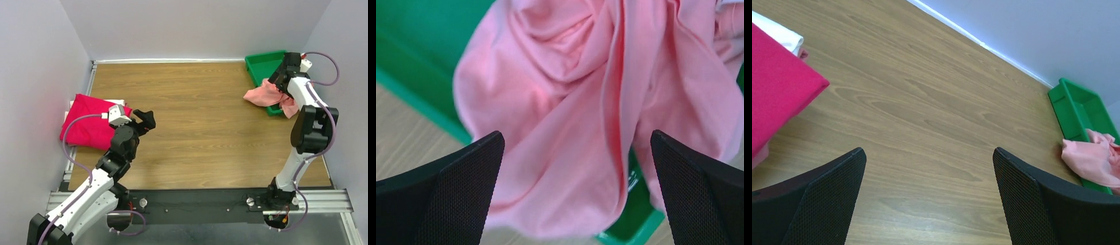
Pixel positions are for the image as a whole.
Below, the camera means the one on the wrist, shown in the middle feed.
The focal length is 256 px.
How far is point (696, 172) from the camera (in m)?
0.088
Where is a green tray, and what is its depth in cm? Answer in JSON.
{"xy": [434, 17], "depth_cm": 25.9}
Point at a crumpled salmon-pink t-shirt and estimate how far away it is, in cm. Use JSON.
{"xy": [596, 95], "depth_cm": 19.3}
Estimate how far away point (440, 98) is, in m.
0.229
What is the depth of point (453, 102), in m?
0.234
